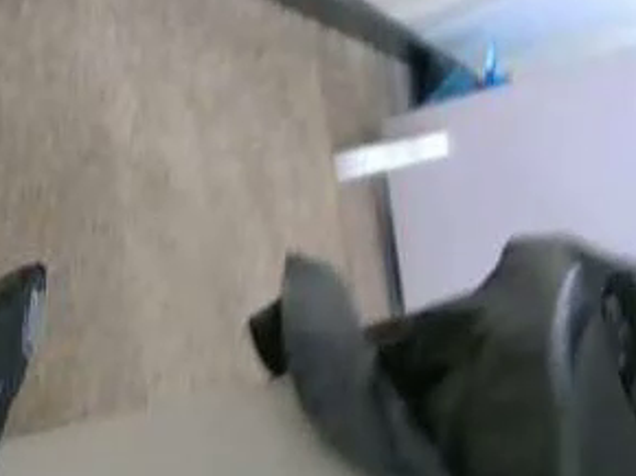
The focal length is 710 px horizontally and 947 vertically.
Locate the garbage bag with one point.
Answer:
(430, 387)

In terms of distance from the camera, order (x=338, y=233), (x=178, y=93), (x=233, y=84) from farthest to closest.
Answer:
(x=338, y=233), (x=233, y=84), (x=178, y=93)

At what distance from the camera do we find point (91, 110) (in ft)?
1.472

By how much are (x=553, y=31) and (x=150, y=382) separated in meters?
1.019

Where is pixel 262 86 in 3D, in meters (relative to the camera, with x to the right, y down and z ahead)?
(-0.058, -0.110, 0.690)

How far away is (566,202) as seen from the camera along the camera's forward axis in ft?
2.888

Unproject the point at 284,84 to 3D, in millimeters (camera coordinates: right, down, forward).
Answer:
(-39, -119, 741)

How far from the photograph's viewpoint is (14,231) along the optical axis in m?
0.376

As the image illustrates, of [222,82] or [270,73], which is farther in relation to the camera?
[270,73]

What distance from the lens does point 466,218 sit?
93.2cm

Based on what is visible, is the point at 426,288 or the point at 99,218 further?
the point at 426,288

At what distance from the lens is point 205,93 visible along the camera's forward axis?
1.920 ft

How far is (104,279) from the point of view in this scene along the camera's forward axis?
0.439 meters

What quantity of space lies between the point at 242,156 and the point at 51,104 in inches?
9.36

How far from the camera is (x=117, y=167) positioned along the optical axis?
1.529ft

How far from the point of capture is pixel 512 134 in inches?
35.50

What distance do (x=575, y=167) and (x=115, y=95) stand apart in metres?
0.598

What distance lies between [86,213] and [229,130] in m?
0.206
